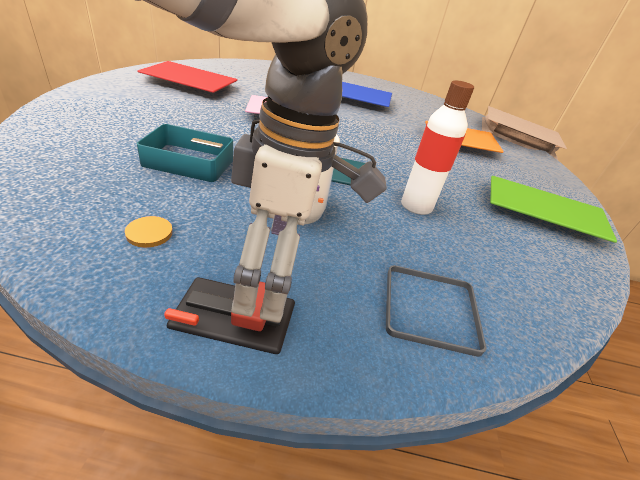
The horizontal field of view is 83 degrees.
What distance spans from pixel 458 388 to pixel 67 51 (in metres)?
2.02

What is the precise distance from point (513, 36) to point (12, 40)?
209.5 cm

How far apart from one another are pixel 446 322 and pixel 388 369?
115 mm

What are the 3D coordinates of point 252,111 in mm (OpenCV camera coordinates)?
(-156, -298, 846)

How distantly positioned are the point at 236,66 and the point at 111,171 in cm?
72.3

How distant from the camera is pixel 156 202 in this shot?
22.44 inches

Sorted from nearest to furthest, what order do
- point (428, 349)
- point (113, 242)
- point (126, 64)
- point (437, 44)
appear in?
point (428, 349) < point (113, 242) < point (437, 44) < point (126, 64)

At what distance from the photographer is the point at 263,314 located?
0.33 metres

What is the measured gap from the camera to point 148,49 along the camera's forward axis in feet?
5.09

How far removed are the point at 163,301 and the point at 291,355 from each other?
6.47 inches

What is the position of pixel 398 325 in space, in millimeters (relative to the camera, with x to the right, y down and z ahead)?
(97, 106, 452)

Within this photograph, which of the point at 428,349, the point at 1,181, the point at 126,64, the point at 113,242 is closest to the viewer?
the point at 428,349

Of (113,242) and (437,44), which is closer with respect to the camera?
(113,242)

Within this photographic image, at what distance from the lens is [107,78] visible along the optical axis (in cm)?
93.6

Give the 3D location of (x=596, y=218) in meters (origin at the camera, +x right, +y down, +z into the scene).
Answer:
(0.523, -0.041, 0.690)

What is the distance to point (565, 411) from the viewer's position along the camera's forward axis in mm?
1216

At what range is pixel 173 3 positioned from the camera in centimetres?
18.7

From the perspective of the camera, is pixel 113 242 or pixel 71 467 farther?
pixel 71 467

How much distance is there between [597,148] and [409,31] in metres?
0.91

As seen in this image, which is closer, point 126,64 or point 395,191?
point 395,191

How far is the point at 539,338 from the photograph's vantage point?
1.544 ft

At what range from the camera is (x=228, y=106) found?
912mm

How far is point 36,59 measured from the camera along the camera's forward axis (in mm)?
1662
